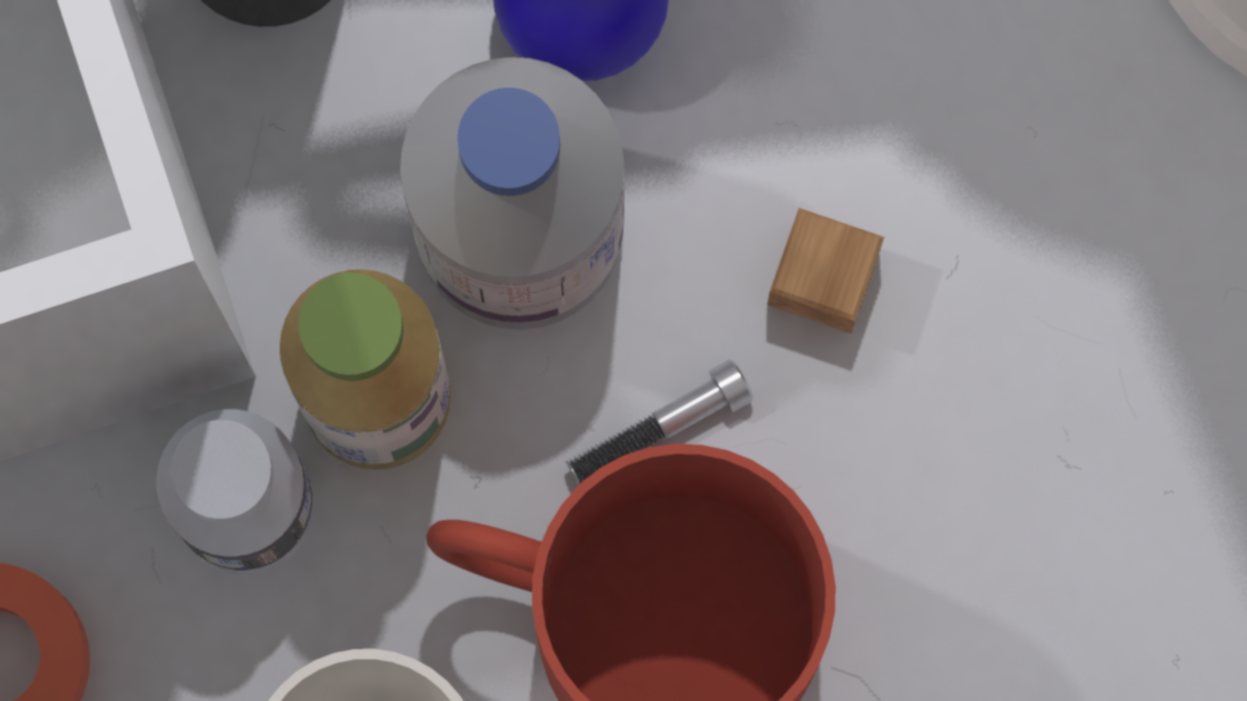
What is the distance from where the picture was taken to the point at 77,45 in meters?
1.292

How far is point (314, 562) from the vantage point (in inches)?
58.69

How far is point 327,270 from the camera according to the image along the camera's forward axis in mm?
1505

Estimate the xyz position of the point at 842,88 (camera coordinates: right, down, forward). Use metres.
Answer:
(0.071, -0.085, 1.514)

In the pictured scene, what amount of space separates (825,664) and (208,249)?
9.33 inches

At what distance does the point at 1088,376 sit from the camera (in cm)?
150.0

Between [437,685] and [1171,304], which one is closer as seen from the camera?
[437,685]

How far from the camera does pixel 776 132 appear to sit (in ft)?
4.961

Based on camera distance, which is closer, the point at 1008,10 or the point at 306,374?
the point at 306,374

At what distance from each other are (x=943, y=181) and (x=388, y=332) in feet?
0.785

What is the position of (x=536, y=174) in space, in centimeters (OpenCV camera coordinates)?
(-2.5, -5.1, 136.1)

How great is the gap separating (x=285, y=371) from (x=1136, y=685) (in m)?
0.298

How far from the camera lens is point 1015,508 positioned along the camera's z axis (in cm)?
149.3

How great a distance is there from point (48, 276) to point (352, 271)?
0.139 metres

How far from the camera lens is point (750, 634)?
1483mm

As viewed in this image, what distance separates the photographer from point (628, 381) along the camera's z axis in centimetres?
150.0

